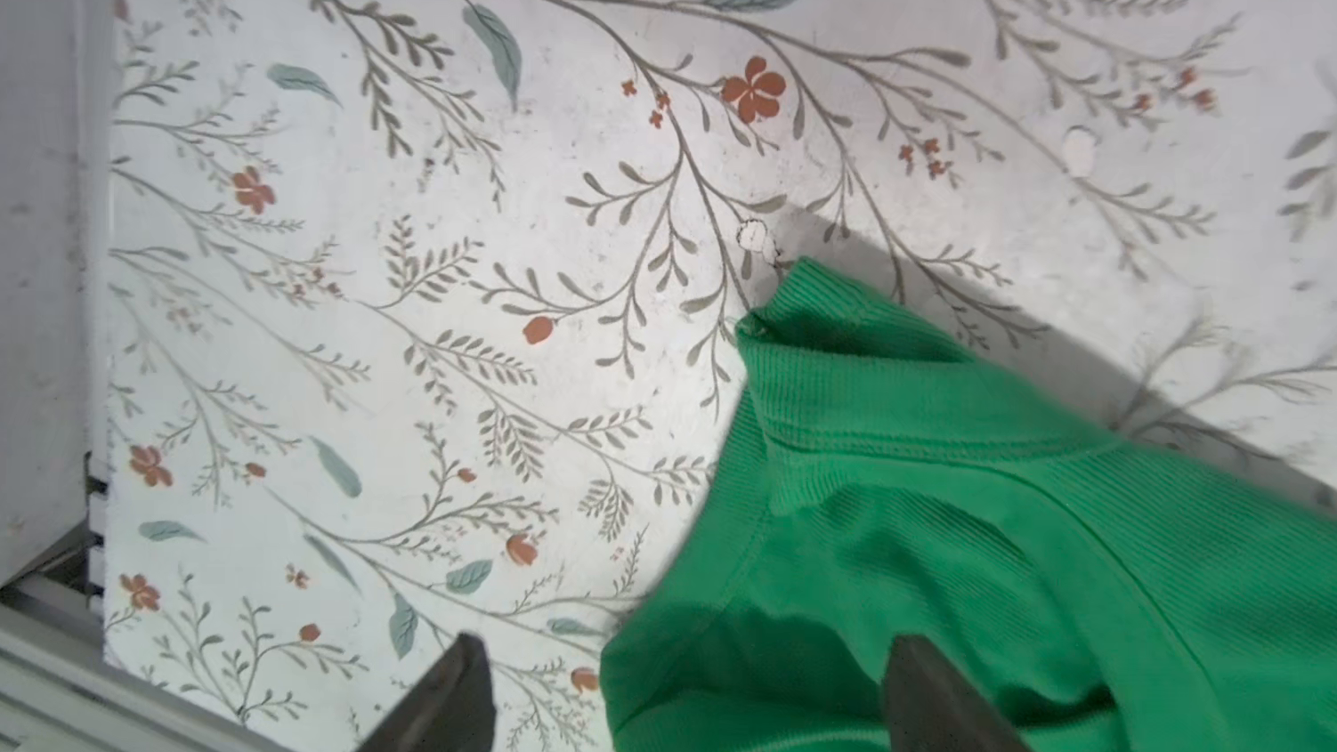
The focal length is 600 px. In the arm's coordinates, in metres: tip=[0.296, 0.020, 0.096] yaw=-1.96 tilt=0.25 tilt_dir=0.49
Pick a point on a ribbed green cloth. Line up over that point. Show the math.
Ribbed green cloth: pixel (1278, 690)
Going straight down, the gripper lands at: (754, 408)
Gap right in the picture ≈ 0.153 m
Gap up in the picture ≈ -0.065 m
Picture right, in the arm's axes = (cos(yaw), sin(yaw)) = (cos(-1.96), sin(-1.96)) = (-0.379, -0.925)
Picture up, in the arm's axes = (-sin(yaw), cos(yaw)) = (0.925, -0.379)
Move = gap right × picture right + gap up × picture up = 0.153 × (-0.379, -0.925) + (-0.065) × (0.925, -0.379) = (-0.118, -0.117) m
Target = tip + move = (0.296, 0.020) + (-0.118, -0.117) = (0.178, -0.097) m
Distance to move = √((-0.118)² + (-0.117)²) = 0.166 m
Already lined up (within 0.02 m)? 0.166 ≥ 0.02, so no
